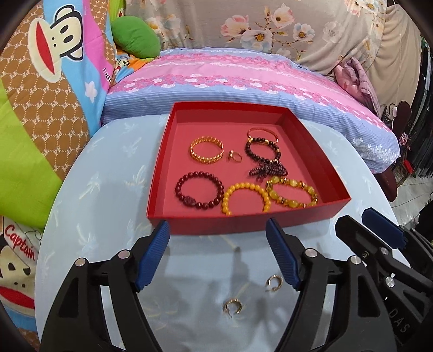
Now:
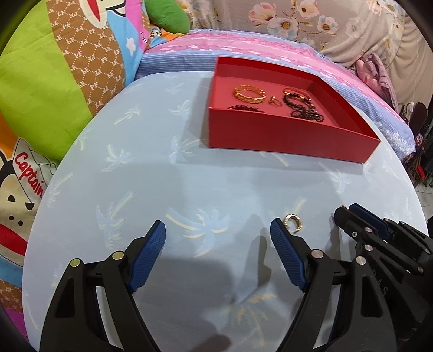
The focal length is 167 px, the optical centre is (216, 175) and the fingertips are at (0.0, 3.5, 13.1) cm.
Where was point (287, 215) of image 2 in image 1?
[229, 300]
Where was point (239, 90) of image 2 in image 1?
[196, 145]
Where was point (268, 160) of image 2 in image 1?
[215, 246]
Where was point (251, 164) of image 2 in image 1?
[198, 252]
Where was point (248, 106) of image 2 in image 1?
[201, 172]
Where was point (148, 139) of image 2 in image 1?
[108, 222]
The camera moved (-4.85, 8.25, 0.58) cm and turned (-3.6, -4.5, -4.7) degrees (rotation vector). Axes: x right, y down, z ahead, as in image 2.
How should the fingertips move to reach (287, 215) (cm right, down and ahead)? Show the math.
Match in image 1: (229, 300)
Lens distortion: too large to triangulate
Estimated depth ≈ 13.4 cm
Right of the camera ≈ 6.3 cm
Down from the camera ≈ 3.5 cm
From the fingertips = (right, down, depth) - fingertips = (6.3, 3.5, 13.4) - (0.0, 3.5, 13.1) = (6.3, 0.0, 0.3) cm
Would the fingertips close on that exact spot? no
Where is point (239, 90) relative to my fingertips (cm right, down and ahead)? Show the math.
Match in image 1: (196, 145)
Lens distortion: too large to triangulate
Estimated depth ≈ 27.8 cm
Right of the camera ≈ 4.3 cm
Down from the camera ≈ -15.8 cm
From the fingertips = (right, down, depth) - fingertips = (4.3, -15.8, 27.8) - (0.0, 3.5, 13.1) = (4.3, -19.3, 14.7) cm
Would the fingertips close on that exact spot? no
